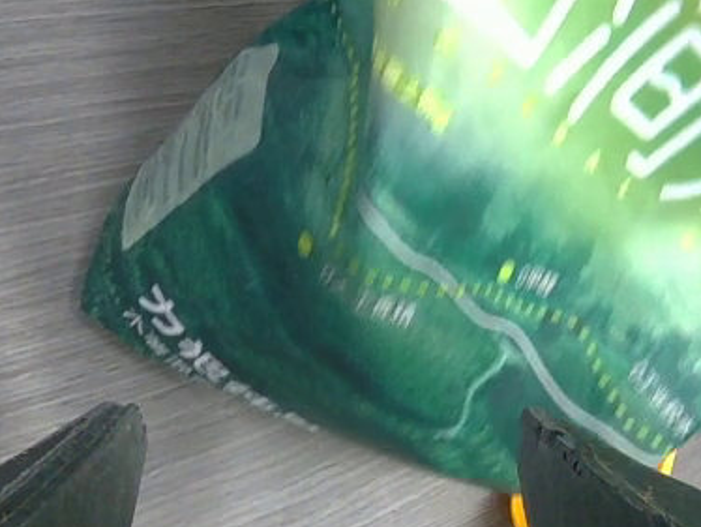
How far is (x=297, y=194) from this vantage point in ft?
0.608

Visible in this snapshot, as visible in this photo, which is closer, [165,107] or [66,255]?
[66,255]

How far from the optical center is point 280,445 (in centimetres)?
29.2

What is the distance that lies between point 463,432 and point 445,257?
0.193ft

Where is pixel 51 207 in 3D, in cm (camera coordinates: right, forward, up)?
(-11.2, 27.6, 2.1)

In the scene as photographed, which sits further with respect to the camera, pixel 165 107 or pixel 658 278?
pixel 165 107

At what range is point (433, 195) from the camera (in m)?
0.173

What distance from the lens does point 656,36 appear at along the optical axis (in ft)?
0.535

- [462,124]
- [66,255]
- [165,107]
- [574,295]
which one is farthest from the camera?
[165,107]

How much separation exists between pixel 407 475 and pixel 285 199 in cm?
16.9

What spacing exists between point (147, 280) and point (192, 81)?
0.375ft

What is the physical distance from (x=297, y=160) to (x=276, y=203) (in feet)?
0.041

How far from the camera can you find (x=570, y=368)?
0.201 meters

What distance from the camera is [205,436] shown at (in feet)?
0.920

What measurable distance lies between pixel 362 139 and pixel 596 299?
0.075m

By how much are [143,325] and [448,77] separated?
0.133 m

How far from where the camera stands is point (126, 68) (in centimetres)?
30.0

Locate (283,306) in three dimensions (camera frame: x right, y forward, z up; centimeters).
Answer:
(-1.8, 20.0, -1.2)

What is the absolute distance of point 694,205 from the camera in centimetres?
18.6

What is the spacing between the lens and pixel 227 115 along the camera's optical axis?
210 mm

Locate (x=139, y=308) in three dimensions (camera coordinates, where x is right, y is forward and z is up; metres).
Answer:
(-0.068, 0.237, -0.015)

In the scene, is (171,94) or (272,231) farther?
(171,94)

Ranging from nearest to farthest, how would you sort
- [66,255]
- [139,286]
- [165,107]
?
[139,286], [66,255], [165,107]
